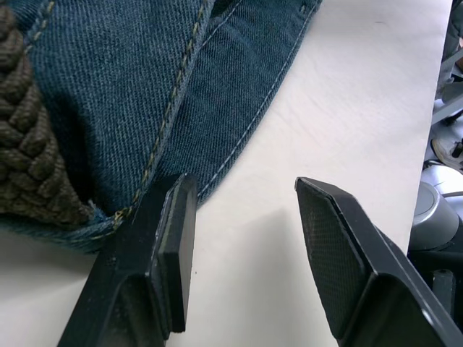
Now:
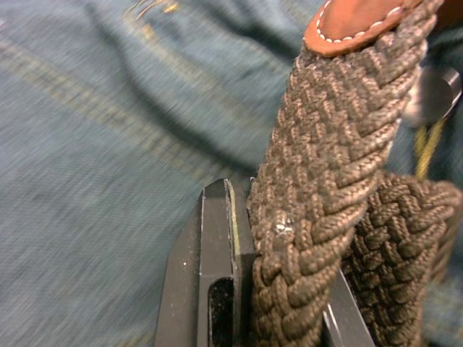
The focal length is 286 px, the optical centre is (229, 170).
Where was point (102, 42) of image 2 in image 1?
out of view
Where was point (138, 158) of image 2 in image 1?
out of view
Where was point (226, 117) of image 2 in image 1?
out of view
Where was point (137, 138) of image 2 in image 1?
out of view
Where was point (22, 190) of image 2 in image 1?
out of view
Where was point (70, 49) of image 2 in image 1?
out of view
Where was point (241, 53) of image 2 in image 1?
out of view
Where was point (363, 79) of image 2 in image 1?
out of view
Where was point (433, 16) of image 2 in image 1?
out of view
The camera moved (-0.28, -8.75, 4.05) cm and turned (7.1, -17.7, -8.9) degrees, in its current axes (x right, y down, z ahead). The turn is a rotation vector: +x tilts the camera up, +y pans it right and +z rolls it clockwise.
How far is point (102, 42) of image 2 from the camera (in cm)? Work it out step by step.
Same point in image 1: out of view, so can't triangulate
Estimated depth ≈ 12.9 cm
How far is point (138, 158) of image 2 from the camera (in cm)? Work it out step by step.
Same point in image 1: out of view, so can't triangulate
Estimated depth ≈ 10.5 cm
